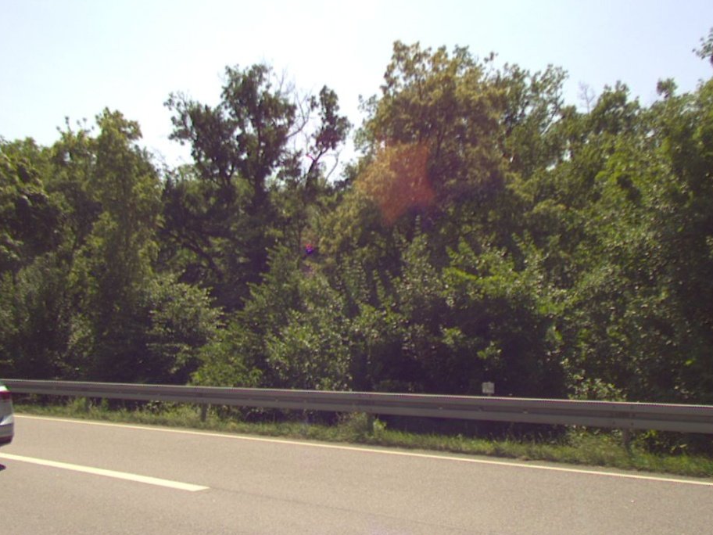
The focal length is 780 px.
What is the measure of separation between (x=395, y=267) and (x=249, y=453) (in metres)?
8.35

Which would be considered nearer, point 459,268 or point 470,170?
point 459,268

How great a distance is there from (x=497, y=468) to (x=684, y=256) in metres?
4.64

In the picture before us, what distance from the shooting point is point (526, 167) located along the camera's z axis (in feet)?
74.5

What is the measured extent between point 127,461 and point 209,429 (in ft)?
12.6

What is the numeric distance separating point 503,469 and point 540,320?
527 cm

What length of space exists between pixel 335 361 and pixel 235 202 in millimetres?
18560

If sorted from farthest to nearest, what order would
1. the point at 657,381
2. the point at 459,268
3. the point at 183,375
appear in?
the point at 183,375 → the point at 459,268 → the point at 657,381

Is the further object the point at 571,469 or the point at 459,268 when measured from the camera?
the point at 459,268

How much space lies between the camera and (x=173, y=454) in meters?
10.8

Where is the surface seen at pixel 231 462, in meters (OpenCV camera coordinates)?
(-1.65, 2.48, 9.97)

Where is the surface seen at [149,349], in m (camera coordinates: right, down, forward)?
(-6.17, 2.36, 22.72)

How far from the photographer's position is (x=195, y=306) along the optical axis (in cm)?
2509

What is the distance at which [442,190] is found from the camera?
19.0 meters

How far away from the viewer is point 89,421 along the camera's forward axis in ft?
27.1

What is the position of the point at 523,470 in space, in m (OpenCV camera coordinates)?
(1.96, 2.34, 9.23)

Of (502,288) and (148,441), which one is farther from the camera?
(502,288)

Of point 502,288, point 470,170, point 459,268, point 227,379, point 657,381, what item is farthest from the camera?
point 470,170

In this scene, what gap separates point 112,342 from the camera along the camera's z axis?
23.8 m

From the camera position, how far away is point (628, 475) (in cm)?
875

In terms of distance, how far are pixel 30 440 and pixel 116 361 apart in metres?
16.0

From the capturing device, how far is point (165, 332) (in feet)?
76.6

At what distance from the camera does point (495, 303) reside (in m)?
14.6
